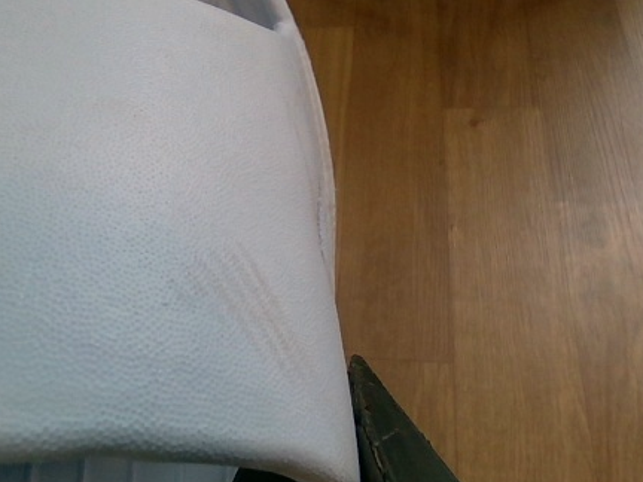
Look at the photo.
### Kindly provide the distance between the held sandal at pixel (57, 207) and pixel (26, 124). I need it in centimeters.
That's roughly 1.2 cm.

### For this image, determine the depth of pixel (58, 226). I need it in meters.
It's roughly 0.060 m from the lens.

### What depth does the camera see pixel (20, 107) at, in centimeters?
That's 6.6 cm.

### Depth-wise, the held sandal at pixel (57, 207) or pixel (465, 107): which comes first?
The held sandal at pixel (57, 207), I think.

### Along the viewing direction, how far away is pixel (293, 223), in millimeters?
Estimated at 80 mm.

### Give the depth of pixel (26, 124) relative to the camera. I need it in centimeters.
Roughly 6.5 cm.

